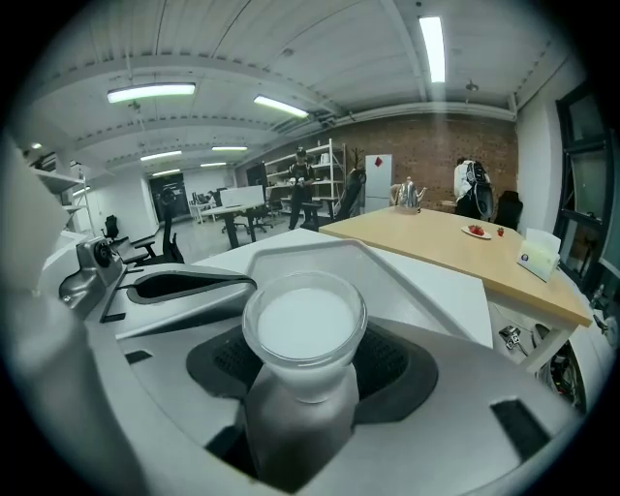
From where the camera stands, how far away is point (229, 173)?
18.744ft

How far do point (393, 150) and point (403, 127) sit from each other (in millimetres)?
537

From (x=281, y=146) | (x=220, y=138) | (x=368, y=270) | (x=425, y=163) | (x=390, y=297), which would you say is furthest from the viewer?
(x=281, y=146)

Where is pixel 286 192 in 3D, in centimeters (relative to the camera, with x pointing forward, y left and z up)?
(453.9, 73.2, 165.9)

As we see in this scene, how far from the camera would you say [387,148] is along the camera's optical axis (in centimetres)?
260.1

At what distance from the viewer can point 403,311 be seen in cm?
15.6

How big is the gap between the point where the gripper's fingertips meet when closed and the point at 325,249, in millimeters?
249

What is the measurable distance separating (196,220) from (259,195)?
5759 mm

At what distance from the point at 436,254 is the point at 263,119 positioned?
177.00 inches

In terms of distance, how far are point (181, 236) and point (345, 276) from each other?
5.09 metres

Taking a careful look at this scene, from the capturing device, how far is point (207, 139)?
3.50 metres

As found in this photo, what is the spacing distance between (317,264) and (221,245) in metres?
3.02

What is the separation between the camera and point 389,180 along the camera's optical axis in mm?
2356

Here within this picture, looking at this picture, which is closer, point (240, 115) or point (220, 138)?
point (240, 115)

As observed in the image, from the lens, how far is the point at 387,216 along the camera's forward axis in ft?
2.52

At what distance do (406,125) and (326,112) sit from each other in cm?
181.7

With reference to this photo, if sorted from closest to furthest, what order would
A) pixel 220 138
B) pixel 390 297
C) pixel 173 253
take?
1. pixel 390 297
2. pixel 173 253
3. pixel 220 138

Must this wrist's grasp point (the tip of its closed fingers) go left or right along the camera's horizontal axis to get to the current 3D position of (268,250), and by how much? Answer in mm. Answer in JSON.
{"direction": "left", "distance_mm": 86}

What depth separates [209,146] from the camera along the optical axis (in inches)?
153.15

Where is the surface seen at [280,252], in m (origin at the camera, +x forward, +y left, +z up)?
(0.338, 0.067, -0.020)

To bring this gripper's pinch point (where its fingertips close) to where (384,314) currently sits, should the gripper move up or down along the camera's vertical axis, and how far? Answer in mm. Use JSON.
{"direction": "down", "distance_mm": 34}

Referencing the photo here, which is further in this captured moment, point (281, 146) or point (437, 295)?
point (281, 146)

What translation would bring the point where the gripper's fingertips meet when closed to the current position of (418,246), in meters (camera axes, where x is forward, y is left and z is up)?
(0.279, -0.338, 0.045)

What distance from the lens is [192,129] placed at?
2.53m

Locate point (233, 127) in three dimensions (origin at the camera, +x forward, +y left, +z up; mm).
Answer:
(2877, 1892, 2939)

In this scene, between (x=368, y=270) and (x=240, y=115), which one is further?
(x=240, y=115)

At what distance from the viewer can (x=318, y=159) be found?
3637mm
